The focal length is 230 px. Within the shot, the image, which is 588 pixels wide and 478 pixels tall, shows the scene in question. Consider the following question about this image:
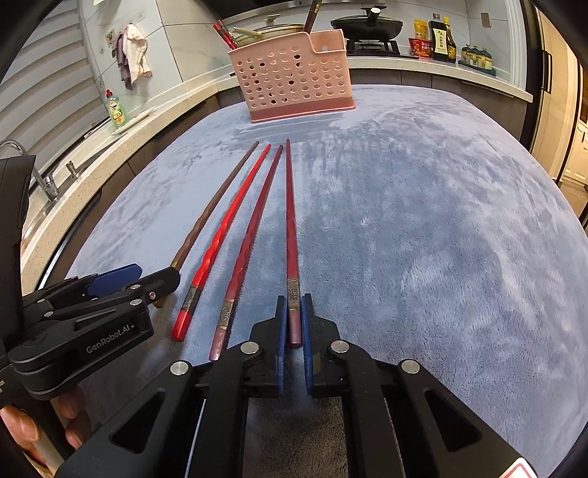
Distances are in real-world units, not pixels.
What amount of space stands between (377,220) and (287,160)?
0.410 ft

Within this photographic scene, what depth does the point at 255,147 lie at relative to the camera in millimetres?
274

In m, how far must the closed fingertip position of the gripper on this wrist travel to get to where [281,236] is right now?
0.06

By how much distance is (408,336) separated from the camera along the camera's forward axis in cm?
9.8

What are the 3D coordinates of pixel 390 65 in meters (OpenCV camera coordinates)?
(0.314, -0.602, 0.524)

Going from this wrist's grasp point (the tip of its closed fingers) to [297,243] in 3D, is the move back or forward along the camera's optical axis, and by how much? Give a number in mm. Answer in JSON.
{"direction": "forward", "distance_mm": 24}

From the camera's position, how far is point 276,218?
0.17 metres

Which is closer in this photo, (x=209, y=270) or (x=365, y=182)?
(x=209, y=270)

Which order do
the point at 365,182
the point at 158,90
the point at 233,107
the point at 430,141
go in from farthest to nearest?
the point at 158,90
the point at 233,107
the point at 430,141
the point at 365,182

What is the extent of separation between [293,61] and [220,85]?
58.9 cm

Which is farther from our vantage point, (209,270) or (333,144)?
(333,144)

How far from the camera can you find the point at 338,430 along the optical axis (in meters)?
0.08

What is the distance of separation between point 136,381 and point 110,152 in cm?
46.2

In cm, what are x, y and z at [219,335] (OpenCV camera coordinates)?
(-4.3, 5.0, 11.7)

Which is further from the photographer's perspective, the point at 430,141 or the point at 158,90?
the point at 158,90

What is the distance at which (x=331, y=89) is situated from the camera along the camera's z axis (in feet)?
0.96

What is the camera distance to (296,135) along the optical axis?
10.69 inches

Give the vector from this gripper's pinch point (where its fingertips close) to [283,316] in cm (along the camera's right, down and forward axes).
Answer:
(-0.7, -0.5, -2.8)

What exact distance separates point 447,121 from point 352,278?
30.4cm

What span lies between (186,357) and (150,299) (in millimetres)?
43

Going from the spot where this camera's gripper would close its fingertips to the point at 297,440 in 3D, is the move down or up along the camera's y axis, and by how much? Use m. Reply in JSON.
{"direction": "down", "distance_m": 0.052}

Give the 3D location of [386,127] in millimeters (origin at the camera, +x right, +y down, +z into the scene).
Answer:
(115, -151, 244)

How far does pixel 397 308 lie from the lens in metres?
0.11

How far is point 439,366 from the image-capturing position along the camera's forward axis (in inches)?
3.27

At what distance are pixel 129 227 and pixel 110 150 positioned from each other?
0.986ft

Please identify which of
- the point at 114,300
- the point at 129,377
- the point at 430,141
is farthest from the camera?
the point at 430,141

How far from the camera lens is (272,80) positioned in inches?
11.39
